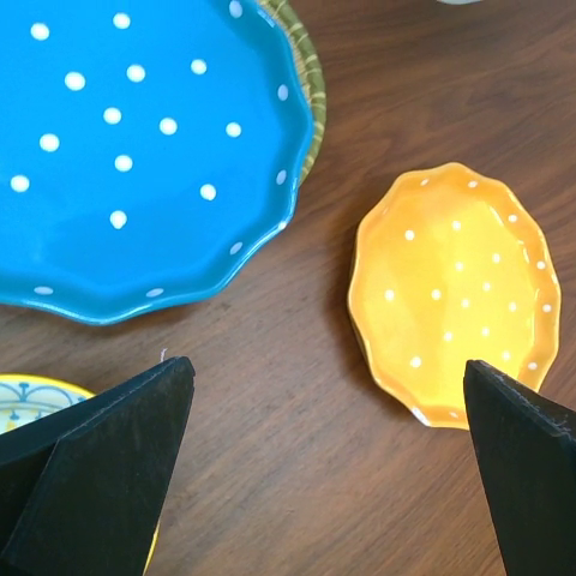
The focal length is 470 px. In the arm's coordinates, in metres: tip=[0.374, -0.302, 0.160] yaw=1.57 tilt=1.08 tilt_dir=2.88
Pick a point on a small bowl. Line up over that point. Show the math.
Small bowl: pixel (0, 402)
Going straight down, the gripper lands at: (229, 371)
Offset right in the image: about -0.103 m
Offset up in the image: about -0.013 m
Image right, in the arm's axes = (cos(yaw), sin(yaw)) = (cos(1.57), sin(1.57)) = (0.001, 1.000)
Image up, in the arm's axes = (-sin(yaw), cos(yaw)) = (-1.000, 0.001)
Move = offset right * image right + offset up * image up = -0.103 * (0.001, 1.000) + (-0.013) * (-1.000, 0.001) = (0.013, -0.103) m
Goal = tip + move = (0.374, -0.302) + (0.013, -0.103) = (0.387, -0.405) m
Distance to move = sqrt(0.013^2 + (-0.103)^2) = 0.104 m
Lined up before moving (within 0.02 m)? 0.104 >= 0.02, so no
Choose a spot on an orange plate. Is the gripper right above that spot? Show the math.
Orange plate: pixel (456, 285)
Going straight down, the gripper lands at: (229, 371)
Offset right in the image: about 0.164 m
Offset up in the image: about 0.065 m
Image right, in the arm's axes = (cos(yaw), sin(yaw)) = (cos(1.57), sin(1.57)) = (0.001, 1.000)
Image up, in the arm's axes = (-sin(yaw), cos(yaw)) = (-1.000, 0.001)
Move = offset right * image right + offset up * image up = 0.164 * (0.001, 1.000) + 0.065 * (-1.000, 0.001) = (-0.065, 0.164) m
Goal = tip + move = (0.374, -0.302) + (-0.065, 0.164) = (0.309, -0.138) m
Distance to move = sqrt((-0.065)^2 + 0.164^2) = 0.176 m
Lined up (within 0.02 m)? 0.176 >= 0.02, so no
